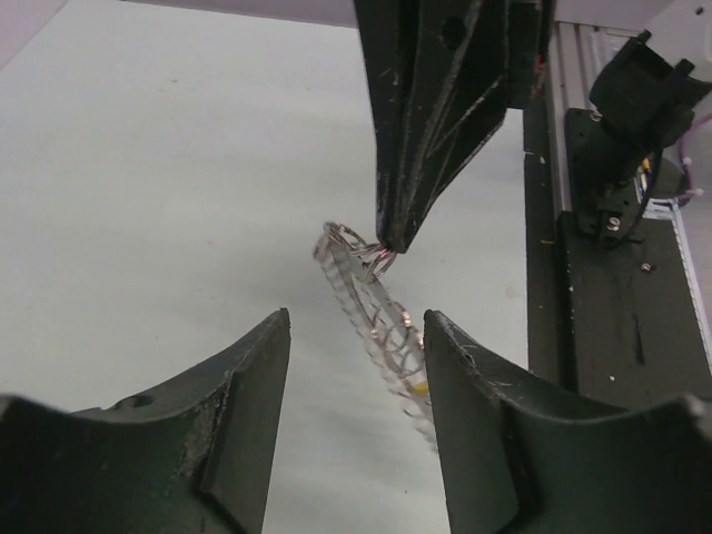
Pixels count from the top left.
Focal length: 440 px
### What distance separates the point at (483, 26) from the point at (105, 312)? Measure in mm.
400 millimetres

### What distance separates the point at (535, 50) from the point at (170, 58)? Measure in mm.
592 millimetres

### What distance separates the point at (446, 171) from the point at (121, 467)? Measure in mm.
160 millimetres

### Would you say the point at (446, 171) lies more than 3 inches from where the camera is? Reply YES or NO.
YES

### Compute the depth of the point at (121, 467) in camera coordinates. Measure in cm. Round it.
5 centimetres

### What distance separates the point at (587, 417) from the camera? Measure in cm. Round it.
6 centimetres

